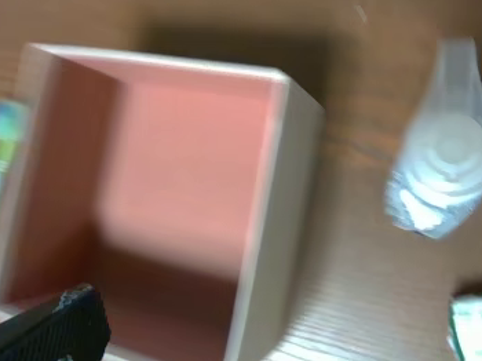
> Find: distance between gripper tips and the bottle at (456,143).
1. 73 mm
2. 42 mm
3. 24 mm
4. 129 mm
4
